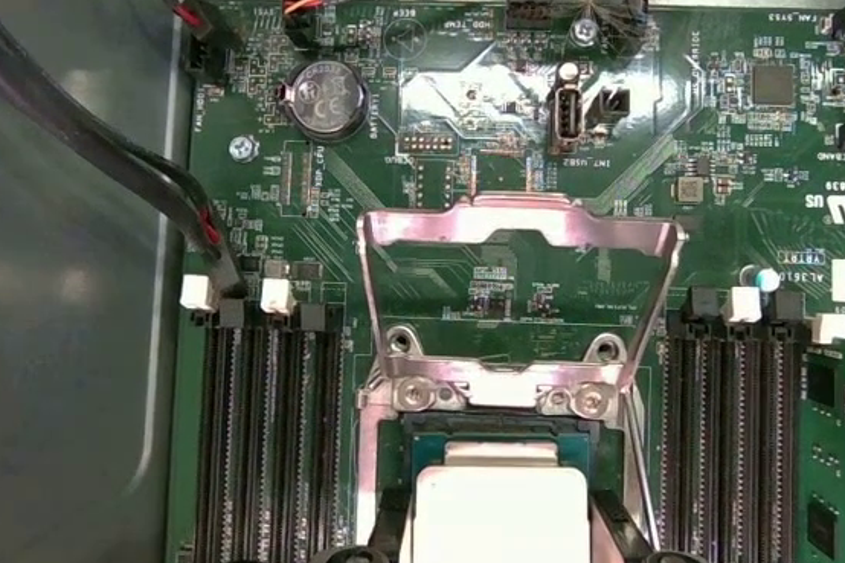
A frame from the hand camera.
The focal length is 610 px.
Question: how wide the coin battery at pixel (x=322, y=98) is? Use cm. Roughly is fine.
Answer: 2 cm

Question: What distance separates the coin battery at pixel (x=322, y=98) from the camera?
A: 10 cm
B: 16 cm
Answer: B

